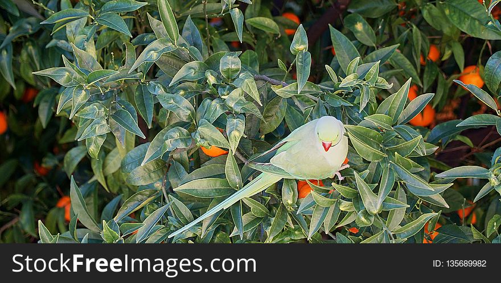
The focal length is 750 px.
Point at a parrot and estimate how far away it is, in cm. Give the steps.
Position in the image: (295, 162)
Edges: (168, 237), (344, 131)
Apparent size = sqrt((344 - 168)^2 + (237 - 131)^2) = 205 px
Physical size: about 31.3 cm
Depth = focal length * physical size / apparent size = 750 * 31.3 / 205 = 114.5 cm
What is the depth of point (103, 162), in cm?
167.6
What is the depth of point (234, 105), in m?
1.196
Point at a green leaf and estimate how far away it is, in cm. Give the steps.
Position in the image: (206, 188)
Edges: (173, 189), (232, 188)
Apparent size = sqrt((232 - 173)^2 + (189 - 188)^2) = 59 px
Physical size: about 9.8 cm
Depth = focal length * physical size / apparent size = 750 * 9.8 / 59 = 124.6 cm
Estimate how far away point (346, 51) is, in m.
1.439
